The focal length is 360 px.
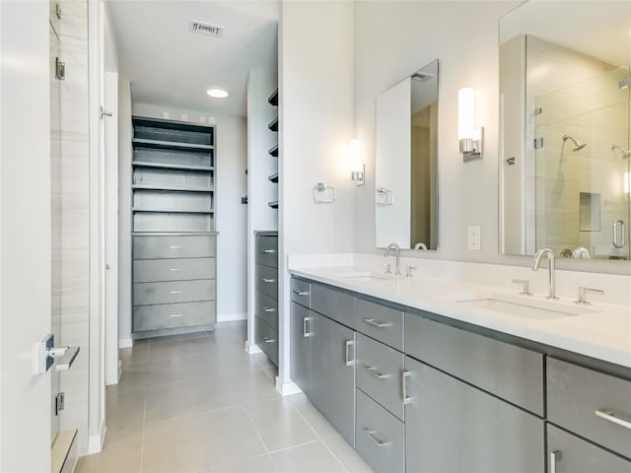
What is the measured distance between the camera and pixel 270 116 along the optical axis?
3.58 meters

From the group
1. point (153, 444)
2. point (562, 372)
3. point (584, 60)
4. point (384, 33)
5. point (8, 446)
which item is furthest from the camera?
point (384, 33)

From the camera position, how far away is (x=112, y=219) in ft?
8.77

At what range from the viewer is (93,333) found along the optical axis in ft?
6.17

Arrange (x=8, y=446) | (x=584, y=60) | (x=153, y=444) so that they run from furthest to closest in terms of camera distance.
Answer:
(x=153, y=444) > (x=584, y=60) > (x=8, y=446)

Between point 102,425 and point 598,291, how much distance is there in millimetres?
2435

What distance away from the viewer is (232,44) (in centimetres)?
296

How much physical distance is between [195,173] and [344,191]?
101 inches

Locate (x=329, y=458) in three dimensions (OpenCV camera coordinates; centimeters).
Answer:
(7, 110, 179)

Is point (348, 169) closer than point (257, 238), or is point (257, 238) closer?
point (348, 169)

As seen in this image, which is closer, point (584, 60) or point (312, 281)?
point (584, 60)

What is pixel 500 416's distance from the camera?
3.34 ft

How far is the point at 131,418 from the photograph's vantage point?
7.30 ft

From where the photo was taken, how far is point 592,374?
2.64 feet

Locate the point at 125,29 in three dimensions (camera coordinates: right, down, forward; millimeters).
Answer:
(-1433, -1567, 2723)

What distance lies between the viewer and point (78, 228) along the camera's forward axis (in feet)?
6.01

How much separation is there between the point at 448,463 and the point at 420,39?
2.14 meters

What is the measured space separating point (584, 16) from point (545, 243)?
868mm

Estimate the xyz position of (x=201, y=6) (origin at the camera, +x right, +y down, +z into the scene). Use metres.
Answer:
(-0.79, -1.59, 2.49)

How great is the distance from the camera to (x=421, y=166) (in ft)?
7.05

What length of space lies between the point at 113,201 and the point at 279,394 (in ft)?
6.17

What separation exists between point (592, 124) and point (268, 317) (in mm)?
2460

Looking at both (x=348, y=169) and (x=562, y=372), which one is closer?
(x=562, y=372)
